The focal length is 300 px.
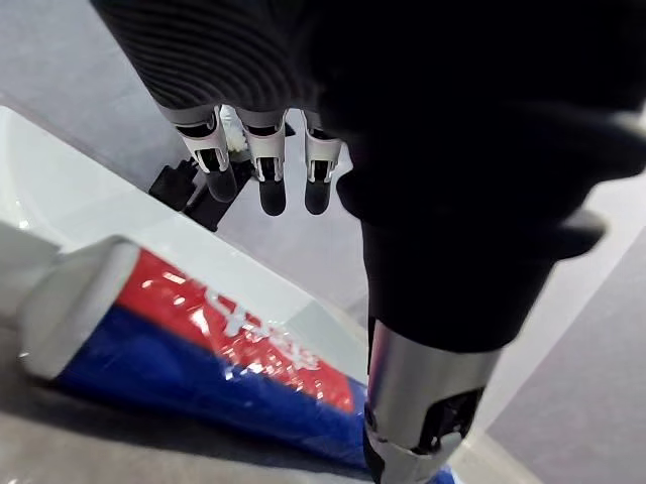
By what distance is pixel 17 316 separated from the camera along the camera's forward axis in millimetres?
88

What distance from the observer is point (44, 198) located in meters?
0.27

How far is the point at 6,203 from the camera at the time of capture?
21.9 cm

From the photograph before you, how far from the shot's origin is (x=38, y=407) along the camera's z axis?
80 millimetres

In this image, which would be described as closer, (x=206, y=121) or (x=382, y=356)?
(x=382, y=356)

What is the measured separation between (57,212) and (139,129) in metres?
0.16

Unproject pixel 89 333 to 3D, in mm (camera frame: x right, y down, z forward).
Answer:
(-68, 23, 86)

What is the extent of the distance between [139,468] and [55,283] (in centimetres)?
5.9

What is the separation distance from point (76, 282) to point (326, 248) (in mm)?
529

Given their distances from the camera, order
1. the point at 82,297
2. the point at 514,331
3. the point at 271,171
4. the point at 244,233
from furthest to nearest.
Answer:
1. the point at 244,233
2. the point at 271,171
3. the point at 82,297
4. the point at 514,331

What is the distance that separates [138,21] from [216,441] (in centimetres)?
12.0

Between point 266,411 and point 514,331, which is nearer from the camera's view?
point 514,331

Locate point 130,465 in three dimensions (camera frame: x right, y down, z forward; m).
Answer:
(-0.057, 0.061, 0.087)

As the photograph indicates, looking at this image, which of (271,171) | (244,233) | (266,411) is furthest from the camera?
(244,233)

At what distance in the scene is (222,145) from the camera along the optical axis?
15.6 cm

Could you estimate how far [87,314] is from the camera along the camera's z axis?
8.7 centimetres

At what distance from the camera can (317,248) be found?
1.994ft

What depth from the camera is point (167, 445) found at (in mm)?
98

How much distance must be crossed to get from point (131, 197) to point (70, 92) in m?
0.16

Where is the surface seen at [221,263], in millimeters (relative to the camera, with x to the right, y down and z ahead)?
(-134, 14, 376)

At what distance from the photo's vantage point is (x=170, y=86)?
0.07m

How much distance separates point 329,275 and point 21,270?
0.56 m
